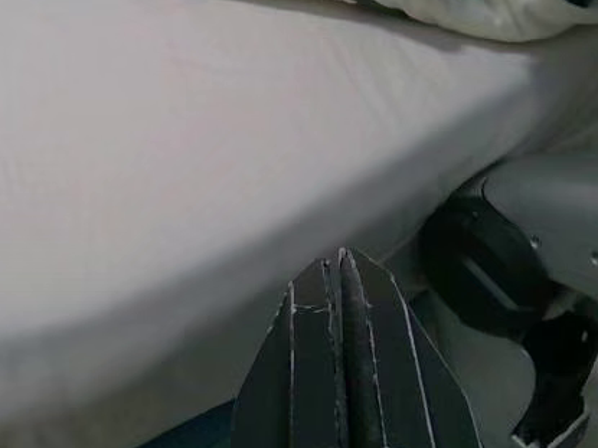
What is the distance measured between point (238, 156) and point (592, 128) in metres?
0.26

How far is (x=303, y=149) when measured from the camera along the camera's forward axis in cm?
25.0

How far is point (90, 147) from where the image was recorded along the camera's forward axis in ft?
0.76

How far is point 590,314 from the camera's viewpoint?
0.35 meters

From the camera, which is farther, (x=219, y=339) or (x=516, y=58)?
(x=516, y=58)

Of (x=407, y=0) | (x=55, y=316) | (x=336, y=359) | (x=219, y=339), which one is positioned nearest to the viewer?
(x=336, y=359)

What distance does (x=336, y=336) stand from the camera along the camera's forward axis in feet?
0.28

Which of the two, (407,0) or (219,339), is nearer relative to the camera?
(219,339)

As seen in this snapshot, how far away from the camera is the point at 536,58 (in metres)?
0.30

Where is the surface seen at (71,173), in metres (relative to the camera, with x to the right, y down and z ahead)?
(-0.089, -0.020, 0.224)

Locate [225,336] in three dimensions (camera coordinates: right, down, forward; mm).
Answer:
(-30, 46, 240)

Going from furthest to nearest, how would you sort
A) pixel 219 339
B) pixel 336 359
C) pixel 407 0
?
1. pixel 407 0
2. pixel 219 339
3. pixel 336 359

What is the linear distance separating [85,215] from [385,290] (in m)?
0.16

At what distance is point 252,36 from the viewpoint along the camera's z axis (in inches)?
10.94

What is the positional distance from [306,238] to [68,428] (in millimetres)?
116

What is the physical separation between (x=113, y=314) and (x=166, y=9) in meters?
0.16

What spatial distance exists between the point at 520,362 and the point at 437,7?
0.681 feet

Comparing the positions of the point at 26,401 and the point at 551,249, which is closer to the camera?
the point at 26,401

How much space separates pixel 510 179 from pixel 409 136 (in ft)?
0.27

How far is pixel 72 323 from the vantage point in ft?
0.64

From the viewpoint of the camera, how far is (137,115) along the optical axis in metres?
0.24

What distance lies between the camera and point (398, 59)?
0.28 meters

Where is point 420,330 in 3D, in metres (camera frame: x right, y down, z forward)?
(0.016, 0.014, 0.081)
